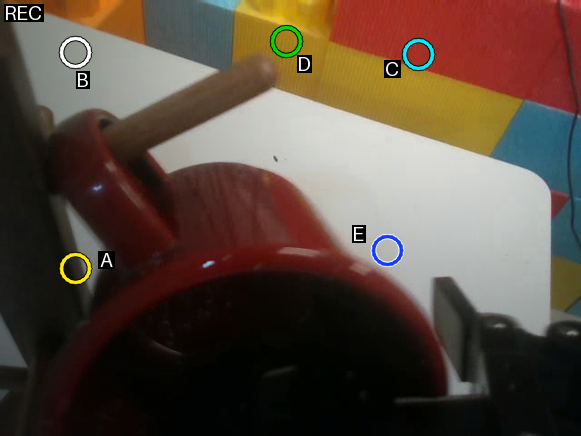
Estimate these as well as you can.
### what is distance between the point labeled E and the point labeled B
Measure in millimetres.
379 millimeters

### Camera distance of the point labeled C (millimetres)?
815 millimeters

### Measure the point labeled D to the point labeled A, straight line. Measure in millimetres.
749 millimeters

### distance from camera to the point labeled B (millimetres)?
577 millimeters

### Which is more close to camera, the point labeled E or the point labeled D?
the point labeled E

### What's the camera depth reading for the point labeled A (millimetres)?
167 millimeters

